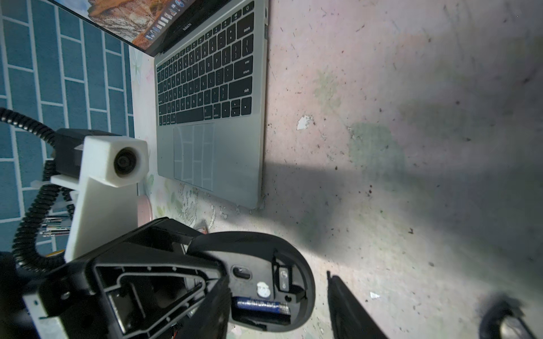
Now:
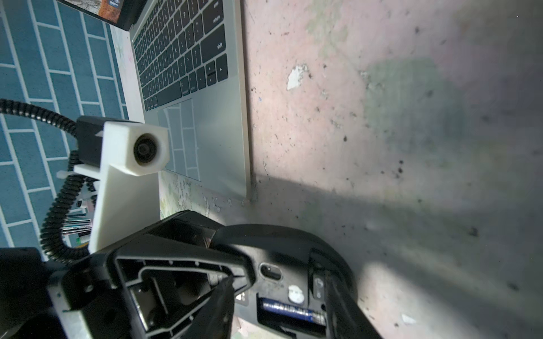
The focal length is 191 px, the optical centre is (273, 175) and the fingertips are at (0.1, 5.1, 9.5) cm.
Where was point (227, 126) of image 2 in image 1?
[245, 149]
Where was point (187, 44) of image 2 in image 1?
[215, 82]
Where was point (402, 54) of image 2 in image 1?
[372, 121]
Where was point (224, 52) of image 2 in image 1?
[250, 95]
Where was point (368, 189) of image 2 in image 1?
[350, 203]
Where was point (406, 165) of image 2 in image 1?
[373, 188]
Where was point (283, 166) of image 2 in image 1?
[289, 183]
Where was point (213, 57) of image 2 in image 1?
[239, 96]
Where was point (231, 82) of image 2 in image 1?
[253, 117]
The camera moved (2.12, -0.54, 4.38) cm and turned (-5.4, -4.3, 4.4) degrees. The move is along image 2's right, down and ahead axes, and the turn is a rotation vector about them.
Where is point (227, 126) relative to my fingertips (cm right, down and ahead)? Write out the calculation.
Same point in image 1: (245, 149)
Lens distortion: small
With the camera's turn undone = (245, 149) rotated by (5.4, 4.3, -4.4) degrees = (257, 132)
Disparity in x = 257 - 227 = 30 px
Pixels from centre = 257 - 273 = -16 px
Depth = (focal length * move right - pixels from centre * move ahead) / disparity = (191 * 2.12 - (-16) * 4.38) / 30 = (404.92 - (-70.08)) / 30 = 475 / 30 = 15.8 cm
Right of the camera ~ -3.8 cm
Down from the camera ~ -3.7 cm
Offset = (right, down, depth) - fingertips = (-3.8, -3.7, 15.8) - (0.1, 5.1, 9.5) = (-3.9, -8.8, 6.3) cm
Between the fingers? no
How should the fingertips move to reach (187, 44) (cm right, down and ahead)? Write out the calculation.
Same point in image 1: (215, 82)
Lens distortion: small
With the camera's turn undone = (215, 82) rotated by (5.4, 4.3, -4.4) degrees = (220, 65)
Disparity in x = 220 - 187 = 33 px
Pixels from centre = 220 - 273 = -53 px
Depth = (focal length * move right - pixels from centre * move ahead) / disparity = (191 * 2.12 - (-53) * 4.38) / 33 = (404.92 - (-232.14)) / 33 = 637.06 / 33 = 19.3 cm
Right of the camera ~ -8.8 cm
Down from the camera ~ -12.4 cm
Offset = (right, down, depth) - fingertips = (-8.8, -12.4, 19.3) - (0.1, 5.1, 9.5) = (-8.9, -17.5, 9.8) cm
Between the fingers? no
